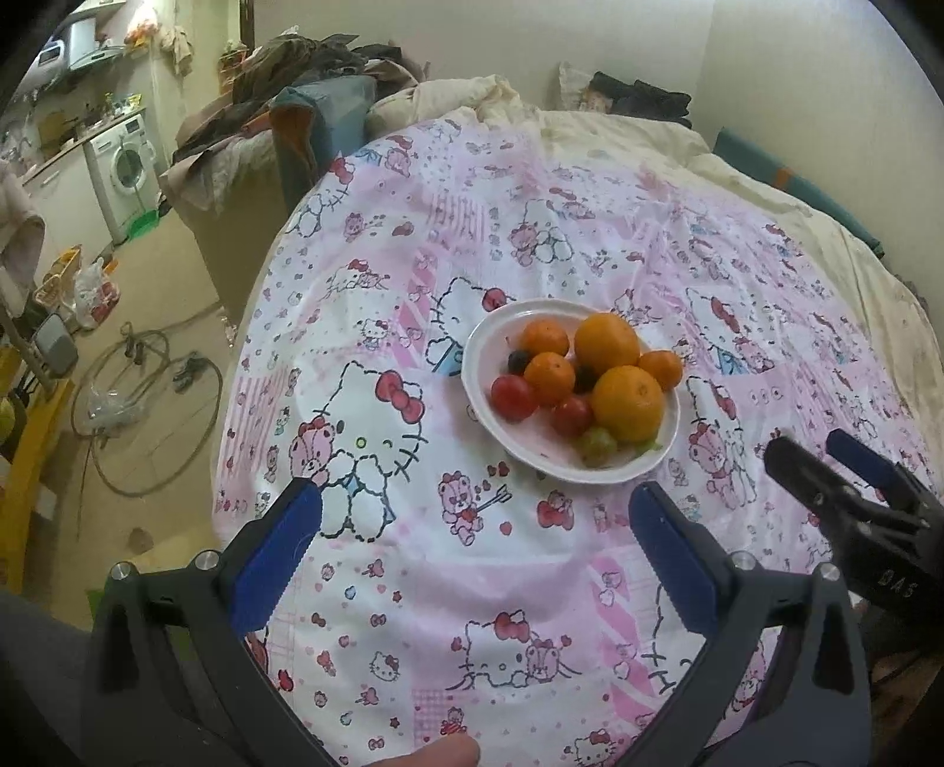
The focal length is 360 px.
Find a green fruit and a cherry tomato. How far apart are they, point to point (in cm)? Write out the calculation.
Green fruit: pixel (595, 446), depth ≈ 25.9 cm
Cherry tomato: pixel (513, 395), depth ≈ 27.8 cm
Offset in the image plane ≈ 7.1 cm
Depth offset = 27.8 - 25.9 = 1.9 cm
Total distance = √(offset in the image plane² + depth offset²) = √(7.1² + 1.9²) = 7.3 cm
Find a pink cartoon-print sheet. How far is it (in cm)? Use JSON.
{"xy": [470, 592], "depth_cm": 19.6}
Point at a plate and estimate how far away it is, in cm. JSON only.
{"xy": [529, 441], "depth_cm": 27.7}
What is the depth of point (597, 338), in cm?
30.4
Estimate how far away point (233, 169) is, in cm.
50.4
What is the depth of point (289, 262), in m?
0.363
